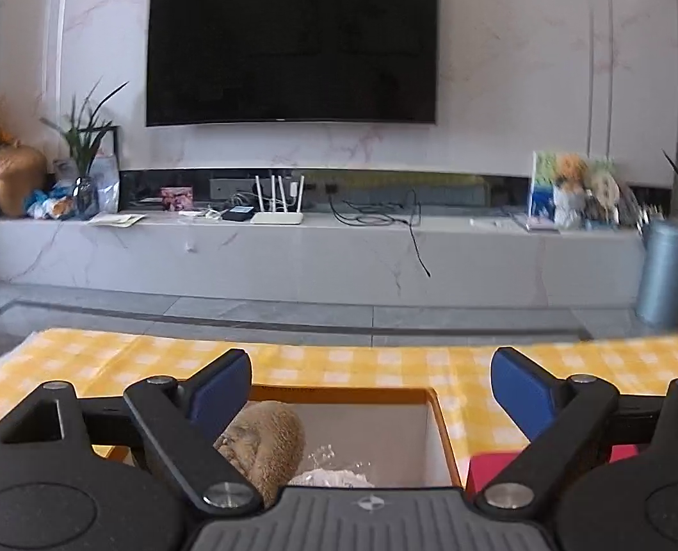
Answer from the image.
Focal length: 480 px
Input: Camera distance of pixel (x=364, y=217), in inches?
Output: approx. 68.8 in
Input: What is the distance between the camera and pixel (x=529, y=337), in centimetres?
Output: approx. 144.3 cm
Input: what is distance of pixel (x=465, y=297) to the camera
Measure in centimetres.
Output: approx. 167.0 cm
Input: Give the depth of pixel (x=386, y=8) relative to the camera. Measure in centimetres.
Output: approx. 150.5 cm
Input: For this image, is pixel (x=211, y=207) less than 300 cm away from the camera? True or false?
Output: true
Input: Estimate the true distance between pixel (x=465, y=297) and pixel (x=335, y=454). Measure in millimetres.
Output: approx. 1408 mm
